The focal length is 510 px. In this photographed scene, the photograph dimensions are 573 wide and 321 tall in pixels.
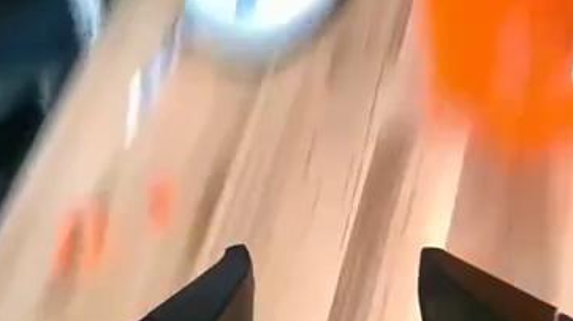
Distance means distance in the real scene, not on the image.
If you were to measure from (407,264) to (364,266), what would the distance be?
1.9 centimetres

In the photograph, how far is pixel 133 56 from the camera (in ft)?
1.394

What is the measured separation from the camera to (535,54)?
225 mm

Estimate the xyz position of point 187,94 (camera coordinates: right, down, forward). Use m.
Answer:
(-0.068, -0.045, 0.357)

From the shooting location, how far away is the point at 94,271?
12.52 inches

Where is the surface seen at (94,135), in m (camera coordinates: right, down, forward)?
(-0.148, -0.019, 0.398)

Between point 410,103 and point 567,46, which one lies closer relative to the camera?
point 567,46

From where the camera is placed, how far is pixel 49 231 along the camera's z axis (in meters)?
0.366

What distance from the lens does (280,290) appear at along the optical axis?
0.238m

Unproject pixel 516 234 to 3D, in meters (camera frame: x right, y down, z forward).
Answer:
(0.088, 0.029, 0.193)

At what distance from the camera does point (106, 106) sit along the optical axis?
408 millimetres

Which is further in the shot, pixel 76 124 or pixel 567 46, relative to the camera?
pixel 76 124

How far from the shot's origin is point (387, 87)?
0.867 feet

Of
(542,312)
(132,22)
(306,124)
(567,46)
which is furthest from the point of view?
(132,22)

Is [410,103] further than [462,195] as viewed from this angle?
Yes

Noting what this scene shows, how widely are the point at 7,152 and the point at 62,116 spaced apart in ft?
0.236

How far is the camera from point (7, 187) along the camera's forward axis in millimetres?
430

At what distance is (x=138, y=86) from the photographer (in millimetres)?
398

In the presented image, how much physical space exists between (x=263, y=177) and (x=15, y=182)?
261 millimetres

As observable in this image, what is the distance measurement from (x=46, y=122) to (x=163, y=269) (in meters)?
0.236

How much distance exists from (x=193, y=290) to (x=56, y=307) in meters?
0.282

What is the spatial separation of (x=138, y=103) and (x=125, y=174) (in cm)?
6.3

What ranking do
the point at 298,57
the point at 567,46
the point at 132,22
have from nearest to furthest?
the point at 567,46
the point at 298,57
the point at 132,22
